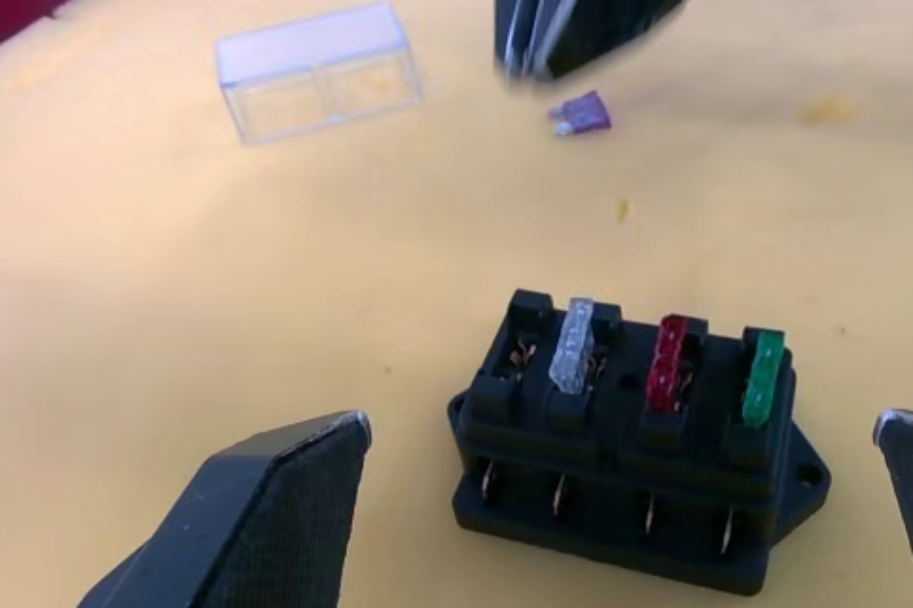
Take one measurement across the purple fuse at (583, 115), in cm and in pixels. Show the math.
Real span ~ 1.8 cm
Edges: (556, 126), (605, 107)
Apparent span = sqrt((605 - 556)**2 + (126 - 107)**2) = 53 px
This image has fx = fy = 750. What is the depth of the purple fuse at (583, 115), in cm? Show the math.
Depth = focal length * real span / apparent span = 750 * 1.8 / 53 = 25.5 cm
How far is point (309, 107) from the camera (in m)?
0.270
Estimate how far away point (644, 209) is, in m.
0.221
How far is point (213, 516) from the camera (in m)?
0.067
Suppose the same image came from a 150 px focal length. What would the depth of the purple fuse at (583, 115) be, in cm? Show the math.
Depth = focal length * real span / apparent span = 150 * 1.8 / 53 = 5.1 cm
